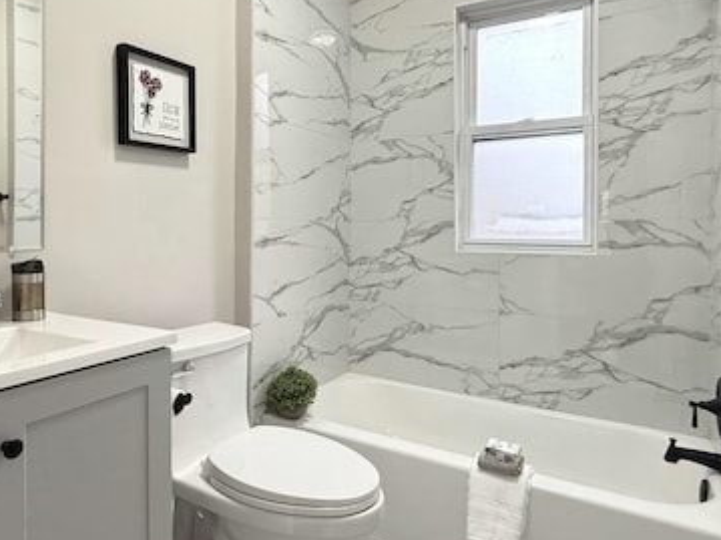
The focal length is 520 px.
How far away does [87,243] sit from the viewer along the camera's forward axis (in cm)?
152

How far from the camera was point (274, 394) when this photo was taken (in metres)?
2.18

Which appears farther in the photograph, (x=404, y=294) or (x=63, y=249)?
(x=404, y=294)

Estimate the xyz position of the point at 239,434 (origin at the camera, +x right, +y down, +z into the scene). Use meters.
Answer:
(-0.41, 0.55, 1.74)

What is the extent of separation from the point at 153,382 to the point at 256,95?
135cm

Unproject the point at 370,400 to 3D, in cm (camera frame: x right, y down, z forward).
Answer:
(4, 67, 278)

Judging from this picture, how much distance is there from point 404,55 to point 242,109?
1.04 metres

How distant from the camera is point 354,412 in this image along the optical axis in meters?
2.73

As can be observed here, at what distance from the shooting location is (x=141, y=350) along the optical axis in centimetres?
112

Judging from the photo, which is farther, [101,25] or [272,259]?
[272,259]

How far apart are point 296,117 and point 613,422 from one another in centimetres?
194

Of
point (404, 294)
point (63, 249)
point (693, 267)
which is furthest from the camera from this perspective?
point (404, 294)

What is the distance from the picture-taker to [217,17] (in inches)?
77.3

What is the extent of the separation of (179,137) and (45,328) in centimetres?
85

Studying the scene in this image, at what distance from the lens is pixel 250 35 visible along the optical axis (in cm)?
204

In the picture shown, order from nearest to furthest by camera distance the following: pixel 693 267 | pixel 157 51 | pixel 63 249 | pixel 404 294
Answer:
pixel 63 249 < pixel 157 51 < pixel 693 267 < pixel 404 294

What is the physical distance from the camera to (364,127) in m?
2.81

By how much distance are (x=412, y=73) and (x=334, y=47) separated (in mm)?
432

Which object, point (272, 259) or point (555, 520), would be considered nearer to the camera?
point (555, 520)

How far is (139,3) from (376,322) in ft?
6.25

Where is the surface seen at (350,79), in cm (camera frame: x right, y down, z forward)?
(-7, -106, 282)

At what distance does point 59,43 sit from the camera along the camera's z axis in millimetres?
1392

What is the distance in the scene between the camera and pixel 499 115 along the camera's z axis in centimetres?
264
